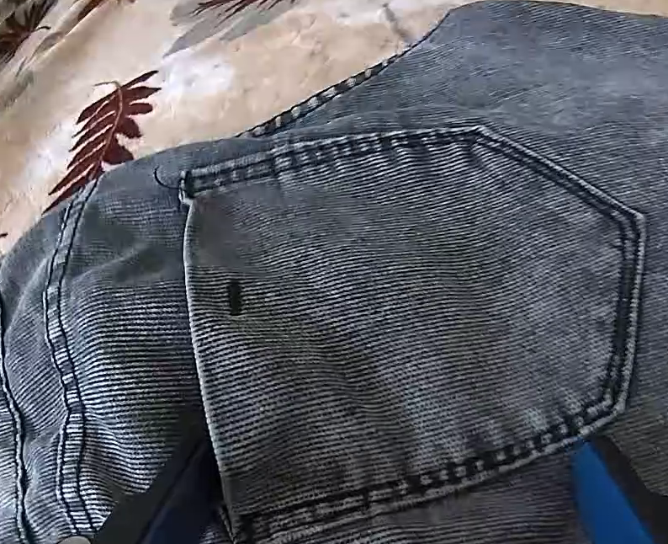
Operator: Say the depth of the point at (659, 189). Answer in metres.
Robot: 0.139 metres.
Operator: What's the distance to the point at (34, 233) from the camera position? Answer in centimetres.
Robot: 16.6 centimetres.
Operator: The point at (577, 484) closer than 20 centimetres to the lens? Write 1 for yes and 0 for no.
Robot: 1
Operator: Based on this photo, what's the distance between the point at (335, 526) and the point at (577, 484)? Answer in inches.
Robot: 2.1 inches.
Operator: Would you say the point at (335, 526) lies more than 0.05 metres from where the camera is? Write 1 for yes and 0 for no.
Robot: 1
